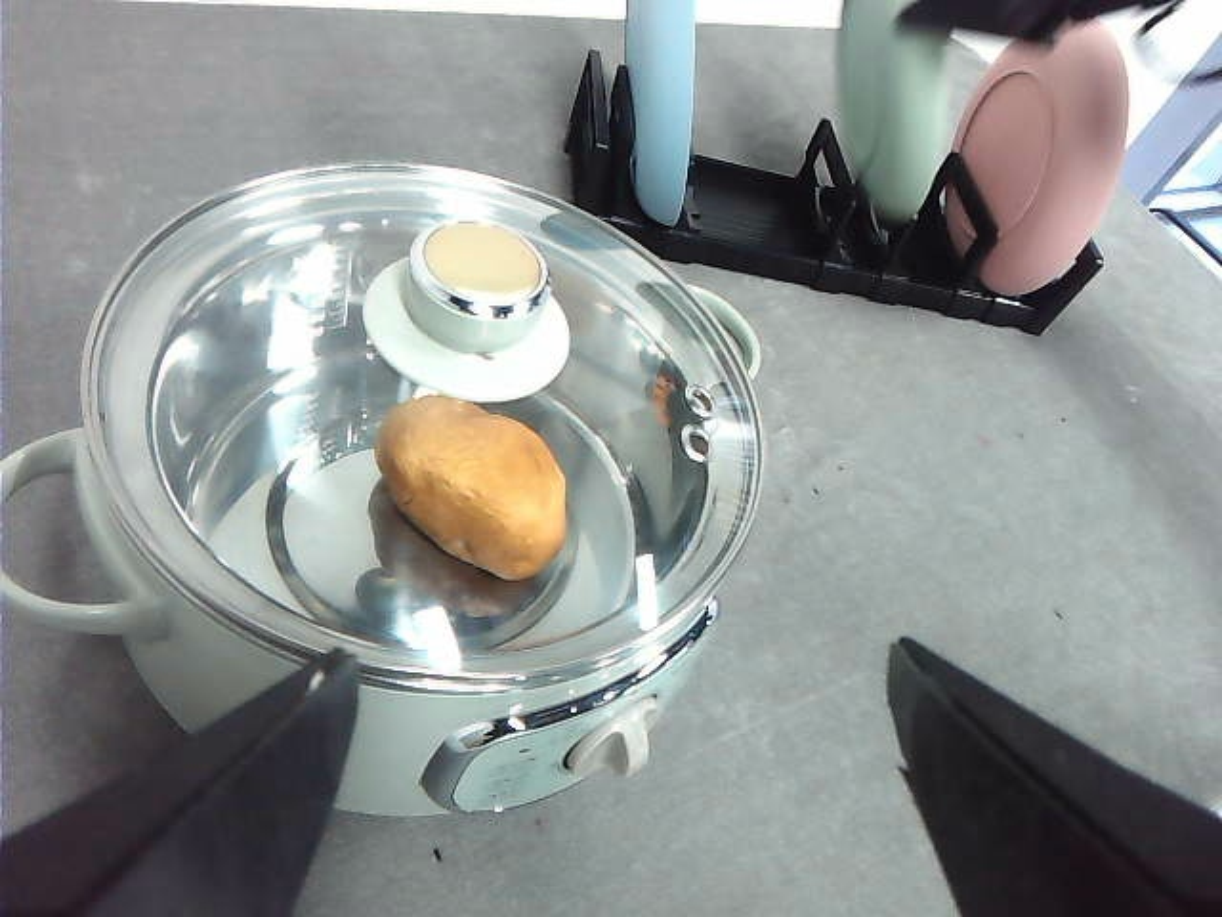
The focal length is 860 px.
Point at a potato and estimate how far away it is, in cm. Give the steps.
Position in the image: (472, 476)
Opposite edges: (379, 435), (566, 529)
Size in pixels = sqrt((566 - 379)^2 + (529 - 435)^2) = 209 px
Actual size: about 8.7 cm
Depth = focal length * actual size / size in pixels = 860 * 8.7 / 209 = 35.8 cm
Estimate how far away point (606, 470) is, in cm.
43.2
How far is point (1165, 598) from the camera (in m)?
0.58
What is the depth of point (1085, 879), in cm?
8.1
